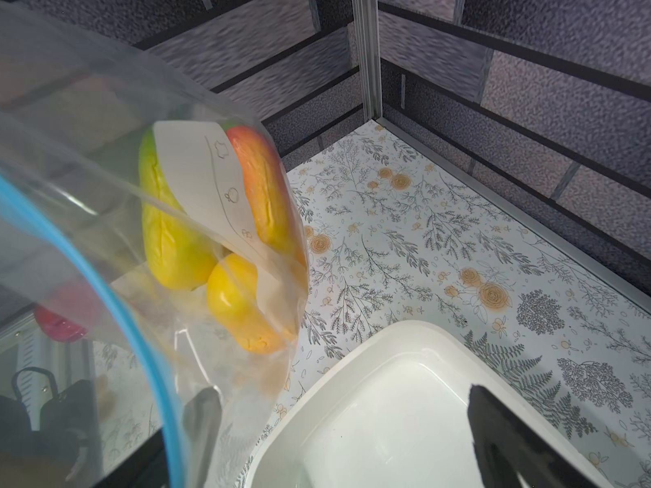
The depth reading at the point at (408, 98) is 59 centimetres.
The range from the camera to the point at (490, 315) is 38 centimetres.
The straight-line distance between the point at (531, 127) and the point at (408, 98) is 27 centimetres.
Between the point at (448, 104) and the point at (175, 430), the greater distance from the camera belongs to the point at (448, 104).
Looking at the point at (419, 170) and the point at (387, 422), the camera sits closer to the point at (387, 422).
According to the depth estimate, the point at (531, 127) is 40 centimetres from the camera.
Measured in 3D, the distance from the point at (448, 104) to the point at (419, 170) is 12 centimetres.
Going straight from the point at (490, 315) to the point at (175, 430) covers 42 centimetres.
